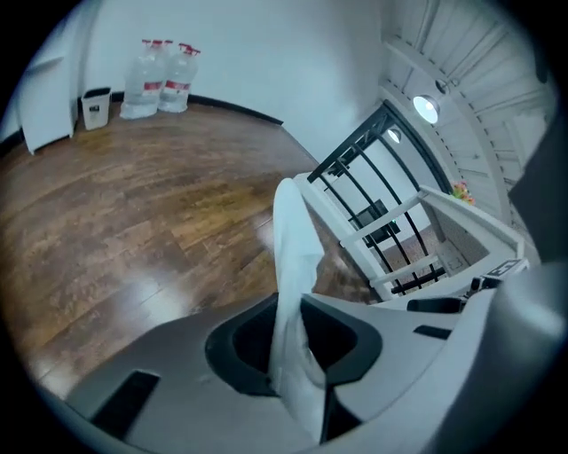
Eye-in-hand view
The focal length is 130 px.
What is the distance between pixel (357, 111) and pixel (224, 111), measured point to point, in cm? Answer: About 467.0 centimetres, straight-line.
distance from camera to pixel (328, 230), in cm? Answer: About 111.6 centimetres.
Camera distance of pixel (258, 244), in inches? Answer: That's 23.9 inches.
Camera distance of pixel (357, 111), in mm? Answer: Its depth is about 3456 millimetres.
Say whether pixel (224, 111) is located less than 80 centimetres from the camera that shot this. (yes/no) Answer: No.
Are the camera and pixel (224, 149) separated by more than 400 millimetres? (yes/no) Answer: Yes.
